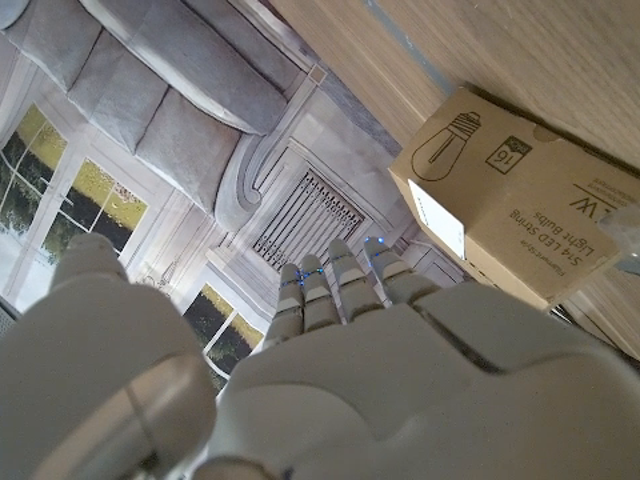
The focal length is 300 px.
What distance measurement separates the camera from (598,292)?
39.3cm

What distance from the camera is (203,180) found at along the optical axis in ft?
1.928

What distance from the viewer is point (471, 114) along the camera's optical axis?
0.261 m

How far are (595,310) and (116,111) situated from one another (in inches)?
32.58

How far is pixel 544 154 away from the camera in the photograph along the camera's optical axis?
0.767ft

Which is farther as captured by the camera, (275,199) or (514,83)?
(275,199)

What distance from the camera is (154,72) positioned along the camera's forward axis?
1.769ft

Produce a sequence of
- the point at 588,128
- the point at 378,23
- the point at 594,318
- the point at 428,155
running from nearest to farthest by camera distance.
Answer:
the point at 588,128
the point at 428,155
the point at 378,23
the point at 594,318

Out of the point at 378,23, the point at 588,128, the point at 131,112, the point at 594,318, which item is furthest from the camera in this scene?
the point at 131,112

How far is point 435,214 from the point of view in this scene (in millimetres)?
270

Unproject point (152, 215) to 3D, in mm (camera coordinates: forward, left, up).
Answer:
(595, 362, 49)

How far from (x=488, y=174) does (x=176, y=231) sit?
0.564m

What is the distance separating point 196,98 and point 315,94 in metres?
0.229

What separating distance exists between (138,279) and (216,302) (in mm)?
199

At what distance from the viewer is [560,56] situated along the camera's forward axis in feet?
0.626

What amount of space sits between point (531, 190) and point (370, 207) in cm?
36.6

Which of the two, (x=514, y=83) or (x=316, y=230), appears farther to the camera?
(x=316, y=230)

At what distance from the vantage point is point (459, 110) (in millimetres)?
265

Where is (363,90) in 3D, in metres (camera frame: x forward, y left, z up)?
(0.494, -0.065, 0.219)

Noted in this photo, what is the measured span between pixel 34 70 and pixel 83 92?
149 millimetres

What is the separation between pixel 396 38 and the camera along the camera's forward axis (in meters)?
0.306

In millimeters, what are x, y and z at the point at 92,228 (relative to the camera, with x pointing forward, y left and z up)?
(583, 497, 24)

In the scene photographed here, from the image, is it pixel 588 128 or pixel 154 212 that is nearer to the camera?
pixel 588 128
